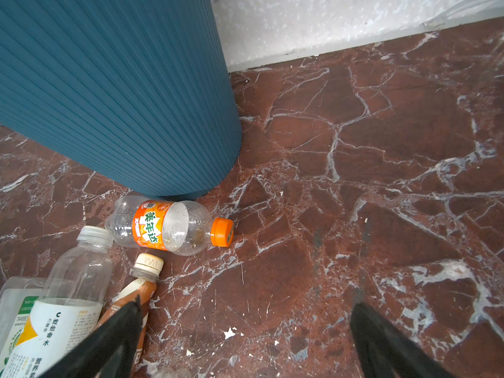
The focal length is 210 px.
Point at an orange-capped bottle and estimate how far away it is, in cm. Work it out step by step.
Pixel: (176, 227)
Edges: (106, 220), (232, 232)
Span in pixels = √((232 − 106)² + (232 − 220)²) = 127 px
Actual span ≈ 15.8 cm
Distance = focal length × actual span / span in pixels = 210 × 15.8 / 127 = 26.1 cm
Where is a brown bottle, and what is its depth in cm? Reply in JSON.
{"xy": [149, 264], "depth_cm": 25.8}
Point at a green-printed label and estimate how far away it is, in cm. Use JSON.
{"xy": [29, 301], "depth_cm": 24.5}
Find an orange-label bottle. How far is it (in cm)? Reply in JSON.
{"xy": [147, 223], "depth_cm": 24.5}
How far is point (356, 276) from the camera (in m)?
0.227
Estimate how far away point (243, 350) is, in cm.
22.6
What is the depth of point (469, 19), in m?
0.325
